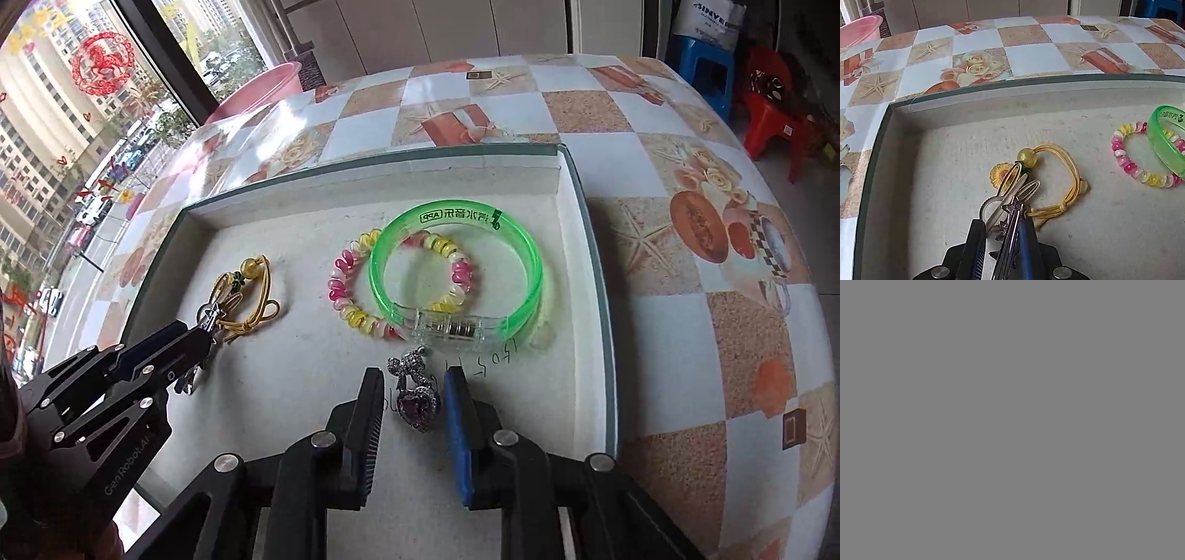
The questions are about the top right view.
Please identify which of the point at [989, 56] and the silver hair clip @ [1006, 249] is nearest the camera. The silver hair clip @ [1006, 249]
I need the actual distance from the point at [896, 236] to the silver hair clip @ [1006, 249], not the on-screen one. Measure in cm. ~7.3 cm
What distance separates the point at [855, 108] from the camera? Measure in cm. ~22.4 cm
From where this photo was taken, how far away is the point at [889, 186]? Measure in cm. ~14.8 cm
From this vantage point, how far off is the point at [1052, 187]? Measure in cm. ~15.5 cm
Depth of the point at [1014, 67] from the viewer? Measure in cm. ~25.7 cm
